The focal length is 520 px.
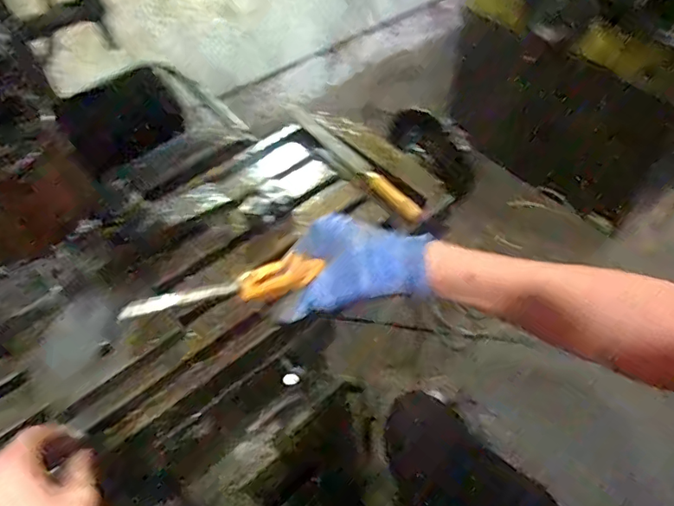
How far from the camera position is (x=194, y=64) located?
5.786ft

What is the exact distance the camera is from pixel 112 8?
5.024ft

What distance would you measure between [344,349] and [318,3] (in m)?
1.605

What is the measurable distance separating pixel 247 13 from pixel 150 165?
4.269ft

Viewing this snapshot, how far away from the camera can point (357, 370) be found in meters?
0.684

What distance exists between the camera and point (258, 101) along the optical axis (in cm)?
195.7

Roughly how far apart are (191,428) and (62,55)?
134.7cm

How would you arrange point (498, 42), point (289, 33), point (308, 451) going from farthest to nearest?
1. point (289, 33)
2. point (498, 42)
3. point (308, 451)

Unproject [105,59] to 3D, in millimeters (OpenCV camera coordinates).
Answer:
(-702, -588, 1591)

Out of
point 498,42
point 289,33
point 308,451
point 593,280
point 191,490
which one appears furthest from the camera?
point 289,33

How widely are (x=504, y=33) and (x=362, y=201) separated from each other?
0.748 meters

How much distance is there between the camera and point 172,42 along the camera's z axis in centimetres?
168.9

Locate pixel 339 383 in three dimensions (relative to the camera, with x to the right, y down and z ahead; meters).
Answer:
(0.004, 0.170, 0.678)

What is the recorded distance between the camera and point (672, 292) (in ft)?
1.195

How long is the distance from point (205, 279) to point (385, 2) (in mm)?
1880

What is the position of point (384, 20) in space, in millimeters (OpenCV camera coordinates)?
(209, -1015, 2274)

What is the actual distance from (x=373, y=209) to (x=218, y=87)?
1449 mm

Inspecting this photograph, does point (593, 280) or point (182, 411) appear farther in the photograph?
point (182, 411)

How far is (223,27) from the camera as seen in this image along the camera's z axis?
174.5 cm

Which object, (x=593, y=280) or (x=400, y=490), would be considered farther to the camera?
(x=400, y=490)

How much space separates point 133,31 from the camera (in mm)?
1612

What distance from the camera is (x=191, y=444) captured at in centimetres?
59.9

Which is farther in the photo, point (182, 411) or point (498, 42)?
point (498, 42)
